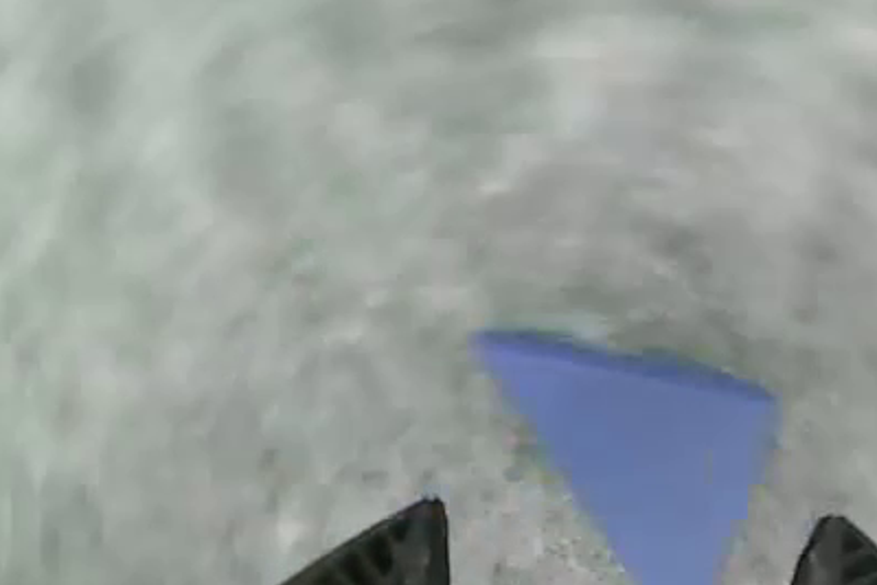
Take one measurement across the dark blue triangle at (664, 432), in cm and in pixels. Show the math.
Real size: about 3.3 cm
Edge pixels: (575, 493), (740, 382)
Size in pixels = sqrt((740 - 575)^2 + (493 - 382)^2) = 199 px
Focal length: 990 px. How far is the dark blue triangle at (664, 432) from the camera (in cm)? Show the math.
Depth = focal length * real size / size in pixels = 990 * 3.3 / 199 = 16.4 cm
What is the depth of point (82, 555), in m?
0.167
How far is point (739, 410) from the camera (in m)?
0.160
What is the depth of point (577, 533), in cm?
16.9
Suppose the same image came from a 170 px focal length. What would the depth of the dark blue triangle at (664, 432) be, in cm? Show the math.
Depth = focal length * real size / size in pixels = 170 * 3.3 / 199 = 2.8 cm
